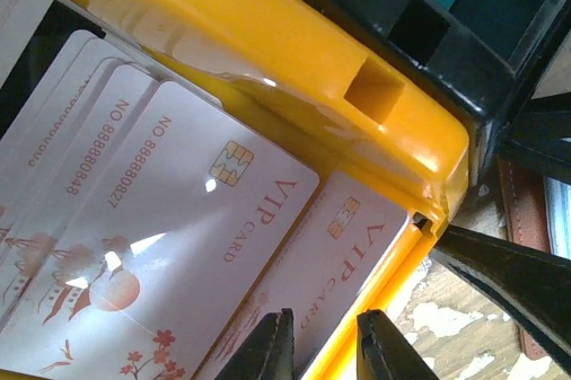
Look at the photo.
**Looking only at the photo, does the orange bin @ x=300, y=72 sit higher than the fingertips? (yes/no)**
Yes.

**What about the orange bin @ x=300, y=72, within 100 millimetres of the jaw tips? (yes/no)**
Yes.

